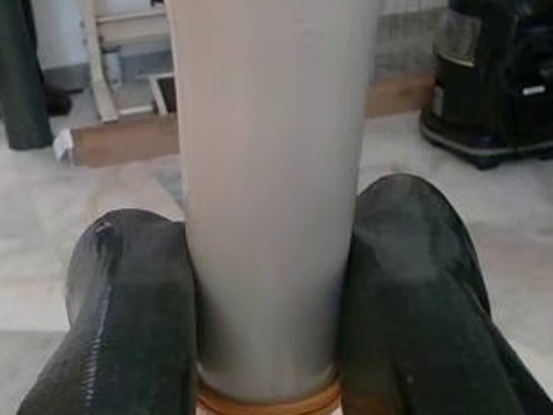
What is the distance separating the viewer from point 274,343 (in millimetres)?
88

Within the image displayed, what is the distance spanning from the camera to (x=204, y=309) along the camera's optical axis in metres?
0.089

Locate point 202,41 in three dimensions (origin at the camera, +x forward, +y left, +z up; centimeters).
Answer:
(6.9, 0.7, 1.6)

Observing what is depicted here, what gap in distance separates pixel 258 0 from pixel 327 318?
0.136 feet

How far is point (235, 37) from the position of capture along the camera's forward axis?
6.8cm

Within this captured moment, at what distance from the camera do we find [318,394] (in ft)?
0.319

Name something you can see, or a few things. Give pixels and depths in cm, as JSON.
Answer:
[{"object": "broom handle", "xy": [267, 142], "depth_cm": 7.3}]

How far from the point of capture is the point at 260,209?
0.077 metres

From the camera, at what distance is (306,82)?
0.070 meters

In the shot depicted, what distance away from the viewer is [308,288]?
0.278 feet

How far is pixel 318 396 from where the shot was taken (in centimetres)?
9.7

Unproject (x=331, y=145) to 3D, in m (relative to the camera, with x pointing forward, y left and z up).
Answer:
(0.076, -0.006, 0.006)
